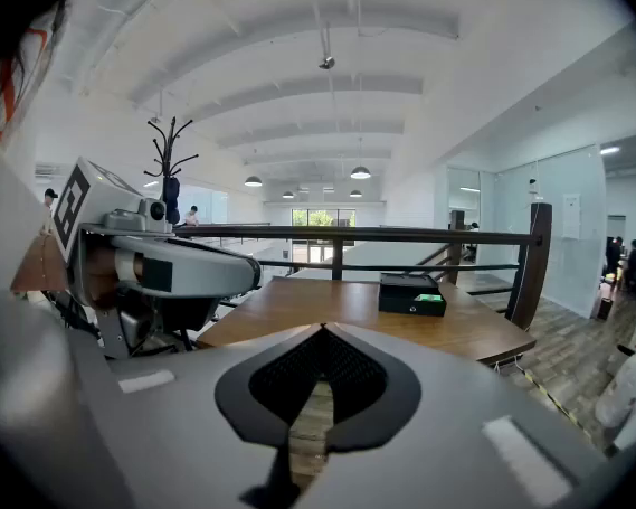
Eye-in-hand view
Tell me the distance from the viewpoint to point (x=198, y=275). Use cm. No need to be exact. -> 10 cm
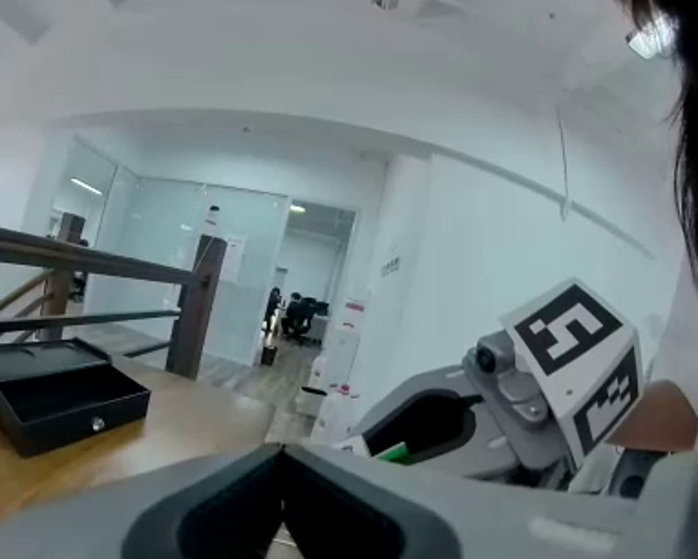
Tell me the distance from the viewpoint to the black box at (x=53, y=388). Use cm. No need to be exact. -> 27 cm
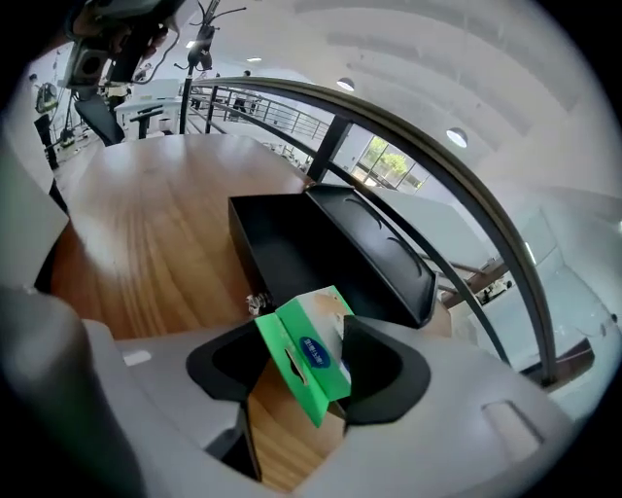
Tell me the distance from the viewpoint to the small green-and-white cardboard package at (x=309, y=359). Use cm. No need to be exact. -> 8 cm
